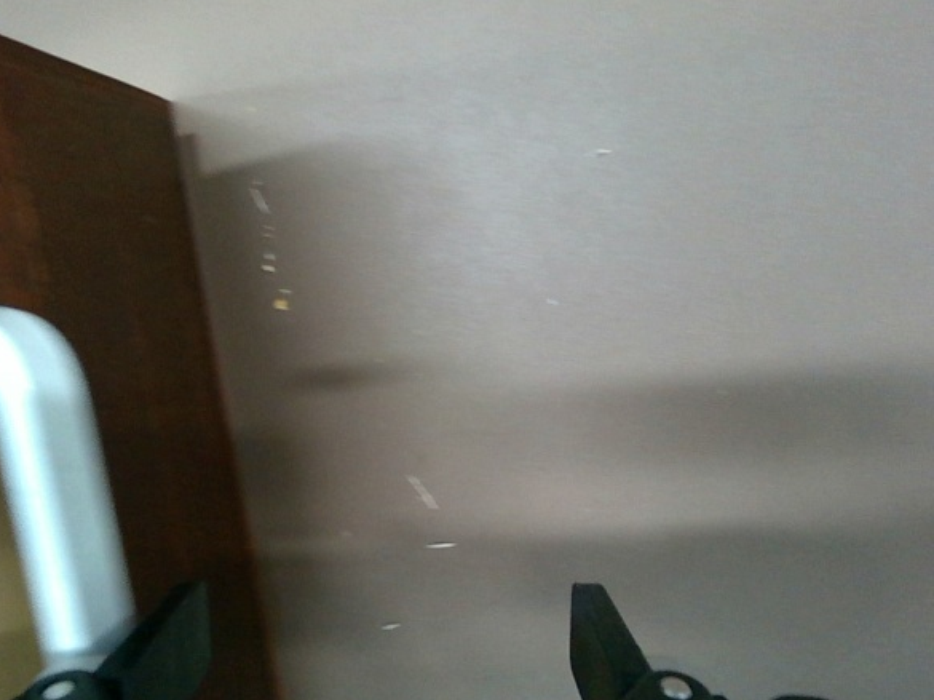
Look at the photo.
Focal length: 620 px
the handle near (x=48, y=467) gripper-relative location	Left: 0.069 m; up: 0.043 m; back: 0.032 m
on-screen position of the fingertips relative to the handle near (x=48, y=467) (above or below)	Below
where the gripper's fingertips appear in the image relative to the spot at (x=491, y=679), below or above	Above
